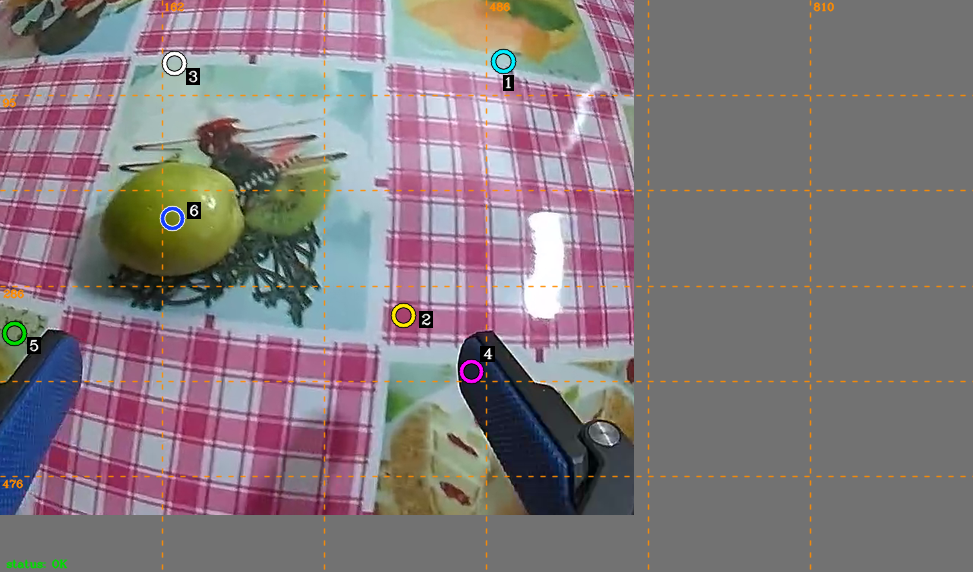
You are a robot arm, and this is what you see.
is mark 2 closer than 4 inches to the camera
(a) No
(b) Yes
(a) No
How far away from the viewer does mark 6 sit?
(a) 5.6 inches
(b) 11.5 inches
(a) 5.6 inches
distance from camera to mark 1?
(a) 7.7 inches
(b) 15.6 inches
(a) 7.7 inches
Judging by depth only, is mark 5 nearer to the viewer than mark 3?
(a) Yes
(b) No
(a) Yes
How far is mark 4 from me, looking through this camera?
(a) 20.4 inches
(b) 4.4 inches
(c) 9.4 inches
(b) 4.4 inches
